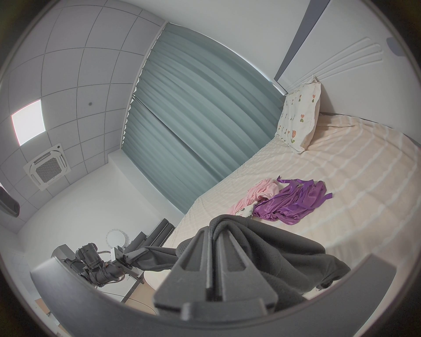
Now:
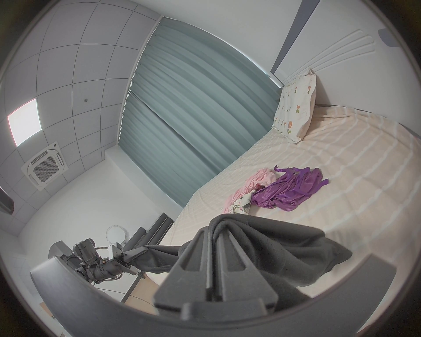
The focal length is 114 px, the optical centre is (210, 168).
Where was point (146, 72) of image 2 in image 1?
[150, 78]
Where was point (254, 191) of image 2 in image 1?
[256, 202]
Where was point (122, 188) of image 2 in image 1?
[124, 192]
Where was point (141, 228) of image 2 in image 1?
[141, 233]
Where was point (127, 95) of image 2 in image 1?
[132, 100]
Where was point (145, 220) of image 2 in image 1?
[146, 225]
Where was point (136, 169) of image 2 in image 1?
[138, 173]
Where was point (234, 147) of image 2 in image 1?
[238, 154]
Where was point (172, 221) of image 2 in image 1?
[173, 227]
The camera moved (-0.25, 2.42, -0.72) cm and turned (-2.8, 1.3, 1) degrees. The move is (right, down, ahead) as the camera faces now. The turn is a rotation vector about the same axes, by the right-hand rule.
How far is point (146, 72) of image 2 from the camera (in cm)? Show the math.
Same point in image 1: (150, 78)
Lens distortion: too large to triangulate
Depth ≈ 150.5 cm
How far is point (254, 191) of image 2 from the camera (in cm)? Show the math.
Same point in image 1: (256, 202)
Lens distortion: small
Corrected for the turn = (256, 202) rotated by (2.8, -1.3, -1) degrees = (253, 195)
Disparity in y = 195 - 191 = 4 px, too small to triangulate
Depth ≈ 51.5 cm
